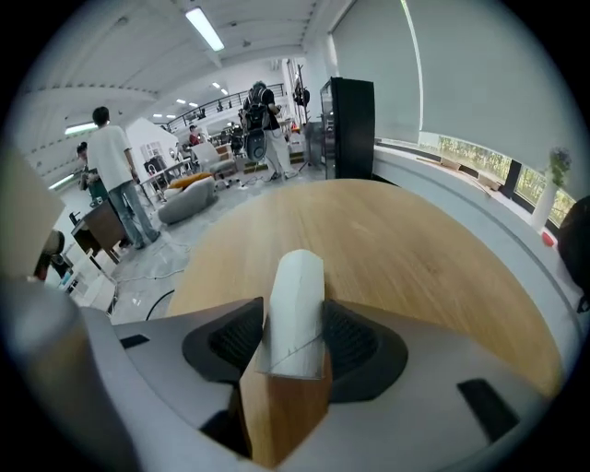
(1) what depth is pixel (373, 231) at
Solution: 19.3 cm.
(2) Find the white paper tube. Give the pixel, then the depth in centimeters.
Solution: (298, 303), 9.5 cm
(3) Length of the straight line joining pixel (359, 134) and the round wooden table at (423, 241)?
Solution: 127.9 cm.
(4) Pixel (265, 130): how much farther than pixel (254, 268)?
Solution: 138.7 cm.
